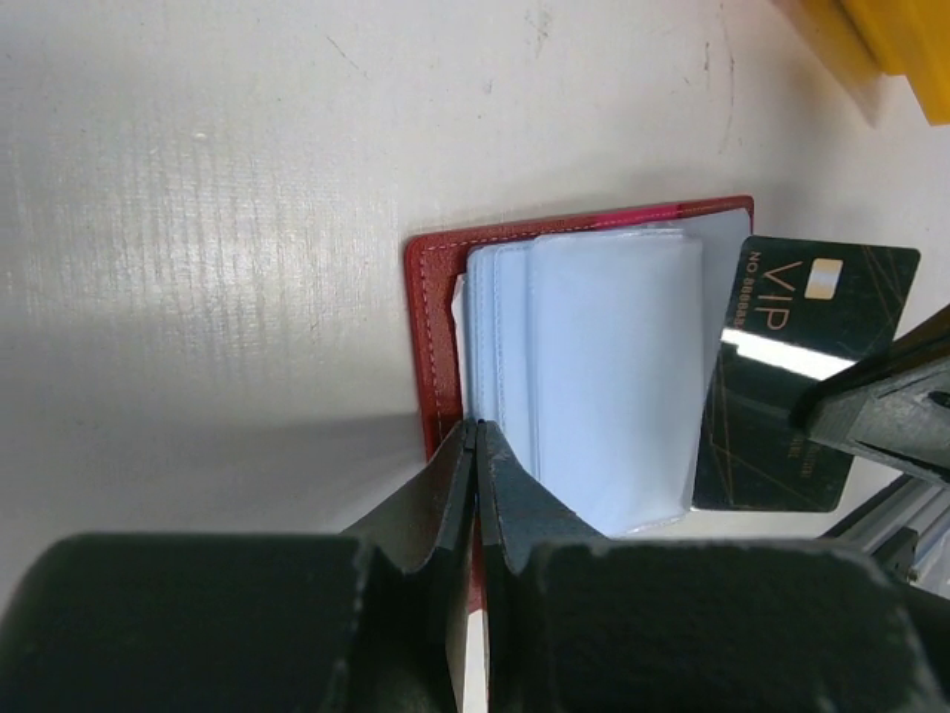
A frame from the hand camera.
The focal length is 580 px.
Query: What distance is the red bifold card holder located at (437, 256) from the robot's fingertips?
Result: My estimate: 4.6 centimetres.
